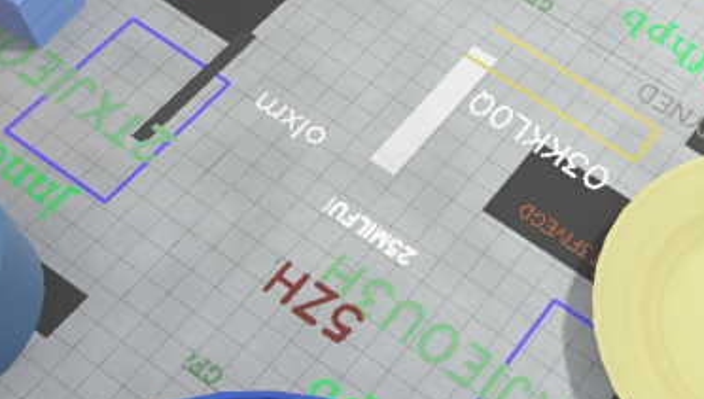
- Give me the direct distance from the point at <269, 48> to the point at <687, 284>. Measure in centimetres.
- Between the point at <269, 48> and the point at <687, 284>, the distance is 25.4 centimetres.
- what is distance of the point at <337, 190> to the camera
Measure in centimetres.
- From where the picture was taken, the point at <337, 190> is about 51.3 centimetres away.
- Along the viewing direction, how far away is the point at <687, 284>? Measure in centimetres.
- The distance from the camera to the point at <687, 284> is 47.0 centimetres.
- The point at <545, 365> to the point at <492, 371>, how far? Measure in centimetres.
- From the point at <545, 365> to the point at <492, 371> it is 2.5 centimetres.
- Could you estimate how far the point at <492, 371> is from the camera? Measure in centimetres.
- The distance from the camera to the point at <492, 371> is 46.1 centimetres.
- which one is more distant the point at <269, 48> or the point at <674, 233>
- When the point at <269, 48> and the point at <674, 233> are compared by camera distance, the farther is the point at <269, 48>.
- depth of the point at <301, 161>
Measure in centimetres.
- The point at <301, 161> is at a depth of 52.2 centimetres.
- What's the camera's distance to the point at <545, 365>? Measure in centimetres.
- The depth of the point at <545, 365> is 46.0 centimetres.
